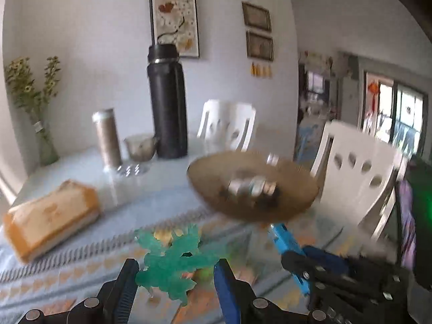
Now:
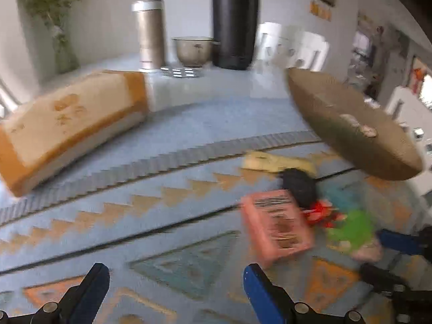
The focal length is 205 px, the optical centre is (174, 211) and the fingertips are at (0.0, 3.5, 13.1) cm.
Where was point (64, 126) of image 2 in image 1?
[51, 223]
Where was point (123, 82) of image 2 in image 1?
[82, 194]
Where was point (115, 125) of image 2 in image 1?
[79, 222]
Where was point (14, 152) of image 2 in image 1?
[23, 237]
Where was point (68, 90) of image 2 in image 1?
[51, 199]
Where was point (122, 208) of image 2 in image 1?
[83, 270]
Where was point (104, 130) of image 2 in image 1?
[73, 225]
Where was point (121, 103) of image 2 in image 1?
[82, 208]
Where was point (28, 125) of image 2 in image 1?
[31, 222]
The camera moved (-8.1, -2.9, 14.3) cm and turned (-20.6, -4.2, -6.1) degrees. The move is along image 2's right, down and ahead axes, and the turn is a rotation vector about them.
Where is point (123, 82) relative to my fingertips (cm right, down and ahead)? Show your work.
Same point in image 1: (82, 194)
Lens distortion: too large to triangulate
Estimated depth ≈ 19.0 cm
Right of the camera ≈ -5.7 cm
Down from the camera ≈ -14.3 cm
Offset = (right, down, depth) - fingertips = (-5.7, -14.3, 19.0) - (0.0, 3.5, 13.1) = (-5.7, -17.8, 5.9) cm
Is that point where the fingertips would close? no
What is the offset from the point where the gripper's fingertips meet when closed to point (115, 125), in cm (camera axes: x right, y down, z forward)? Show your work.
Same point in image 1: (79, 222)
Lens distortion: too large to triangulate
Estimated depth ≈ 21.4 cm
Right of the camera ≈ -6.8 cm
Down from the camera ≈ -9.9 cm
Offset = (right, down, depth) - fingertips = (-6.8, -9.9, 21.4) - (0.0, 3.5, 13.1) = (-6.8, -13.4, 8.3) cm
Is that point where the fingertips would close? no
